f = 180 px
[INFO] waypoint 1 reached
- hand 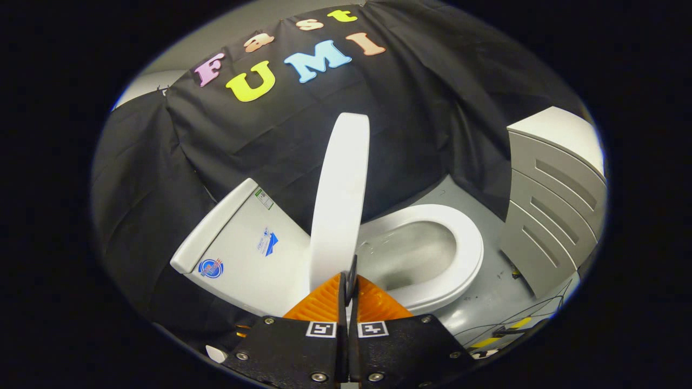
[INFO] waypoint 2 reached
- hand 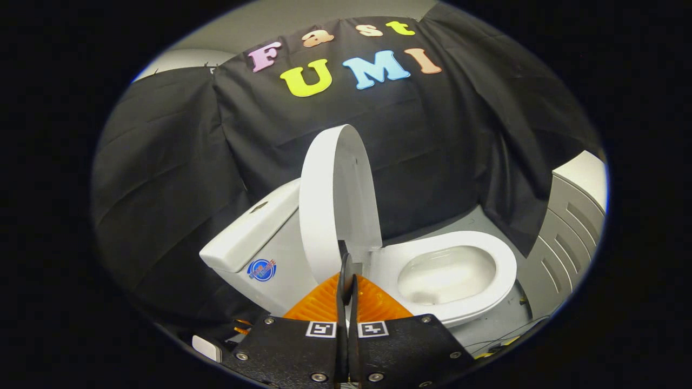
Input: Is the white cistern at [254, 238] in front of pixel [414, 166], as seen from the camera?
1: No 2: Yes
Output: 2: Yes
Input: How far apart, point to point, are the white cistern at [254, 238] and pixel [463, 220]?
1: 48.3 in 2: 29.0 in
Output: 1: 48.3 in
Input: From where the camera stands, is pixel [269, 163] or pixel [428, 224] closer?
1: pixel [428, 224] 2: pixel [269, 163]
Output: 2: pixel [269, 163]
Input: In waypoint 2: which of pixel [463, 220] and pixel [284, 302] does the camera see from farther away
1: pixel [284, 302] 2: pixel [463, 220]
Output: 2: pixel [463, 220]
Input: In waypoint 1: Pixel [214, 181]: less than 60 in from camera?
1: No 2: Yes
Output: 2: Yes
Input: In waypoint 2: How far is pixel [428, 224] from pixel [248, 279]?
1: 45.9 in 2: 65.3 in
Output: 1: 45.9 in
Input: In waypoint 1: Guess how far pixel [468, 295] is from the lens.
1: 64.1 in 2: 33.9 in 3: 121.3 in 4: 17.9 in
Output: 4: 17.9 in
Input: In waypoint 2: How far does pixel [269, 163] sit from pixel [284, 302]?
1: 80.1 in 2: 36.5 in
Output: 2: 36.5 in
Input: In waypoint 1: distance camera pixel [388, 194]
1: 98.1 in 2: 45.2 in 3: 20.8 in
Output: 2: 45.2 in
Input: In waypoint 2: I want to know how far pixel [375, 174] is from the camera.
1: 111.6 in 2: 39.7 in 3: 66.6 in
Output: 2: 39.7 in
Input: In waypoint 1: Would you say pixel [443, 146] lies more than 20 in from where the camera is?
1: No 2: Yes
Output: 2: Yes
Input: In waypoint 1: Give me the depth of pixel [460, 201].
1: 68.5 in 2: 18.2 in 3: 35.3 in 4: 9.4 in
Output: 3: 35.3 in
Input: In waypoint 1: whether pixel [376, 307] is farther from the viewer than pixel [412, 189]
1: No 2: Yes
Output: 1: No
